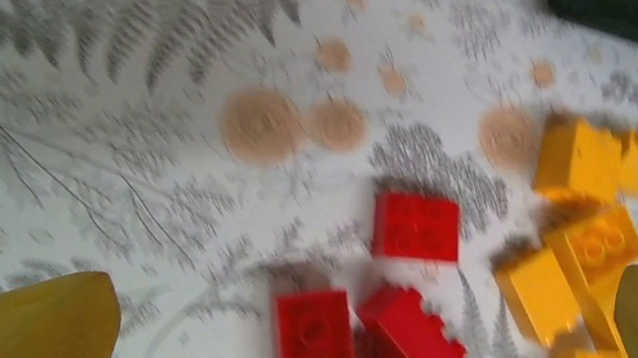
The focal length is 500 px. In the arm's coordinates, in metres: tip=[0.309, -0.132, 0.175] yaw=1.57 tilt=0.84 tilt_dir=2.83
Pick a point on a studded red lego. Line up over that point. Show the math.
Studded red lego: pixel (413, 228)
Spot straight below the gripper: (257, 288)
Offset right in the picture ≈ 0.072 m
Offset up in the picture ≈ 0.027 m
Picture right, in the arm's axes = (cos(yaw), sin(yaw)) = (cos(1.57), sin(1.57)) = (0.001, 1.000)
Picture up, in the arm's axes = (-sin(yaw), cos(yaw)) = (-1.000, 0.001)
Move = offset right * picture right + offset up * picture up = 0.072 * (0.001, 1.000) + 0.027 * (-1.000, 0.001) = (-0.027, 0.072) m
Goal = tip + move = (0.309, -0.132) + (-0.027, 0.072) = (0.282, -0.060) m
Distance to move = sqrt((-0.027)^2 + 0.072^2) = 0.077 m
Lined up before the move (within 0.02 m)? 0.077 >= 0.02, so no
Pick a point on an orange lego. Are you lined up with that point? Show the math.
Orange lego: pixel (537, 294)
Spot straight below the gripper: (257, 288)
Offset right in the picture ≈ 0.144 m
Offset up in the picture ≈ -0.005 m
Picture right, in the arm's axes = (cos(yaw), sin(yaw)) = (cos(1.57), sin(1.57)) = (0.001, 1.000)
Picture up, in the arm's axes = (-sin(yaw), cos(yaw)) = (-1.000, 0.001)
Move = offset right * picture right + offset up * picture up = 0.144 * (0.001, 1.000) + (-0.005) * (-1.000, 0.001) = (0.005, 0.144) m
Goal = tip + move = (0.309, -0.132) + (0.005, 0.144) = (0.314, 0.012) m
Distance to move = sqrt(0.005^2 + 0.144^2) = 0.144 m
Lined up (within 0.02 m)? 0.144 >= 0.02, so no
